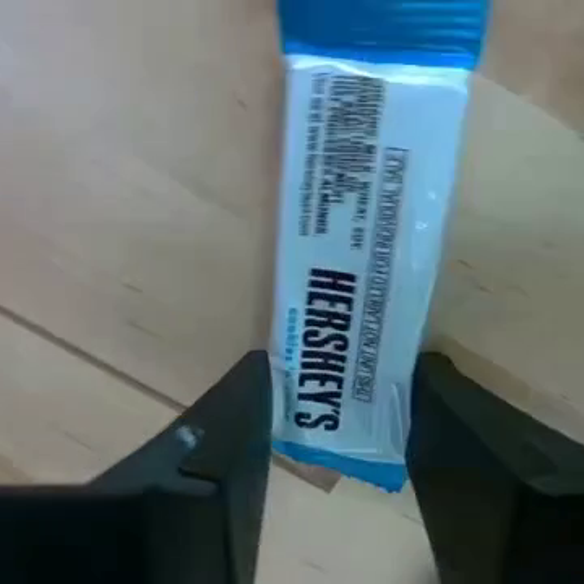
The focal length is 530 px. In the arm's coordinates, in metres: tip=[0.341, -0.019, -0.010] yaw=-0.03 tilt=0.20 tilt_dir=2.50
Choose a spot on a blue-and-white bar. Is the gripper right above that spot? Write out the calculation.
Blue-and-white bar: pixel (356, 268)
Going straight down, the gripper lands at: (345, 378)
Error right in the picture ≈ 0.001 m
Error up in the picture ≈ 0.026 m
Picture right, in the arm's axes = (cos(yaw), sin(yaw)) = (cos(-0.03), sin(-0.03)) = (1.000, -0.030)
Picture up, in the arm's axes = (-sin(yaw), cos(yaw)) = (0.030, 1.000)
Move = error right × picture right + error up × picture up = 0.001 × (1.000, -0.030) + 0.026 × (0.030, 1.000) = (0.002, 0.026) m
Goal = tip + move = (0.341, -0.019) + (0.002, 0.026) = (0.343, 0.007) m
Length of the move = √(0.002² + 0.026²) = 0.026 m
Lined up (within 0.02 m)? 0.026 ≥ 0.02, so no
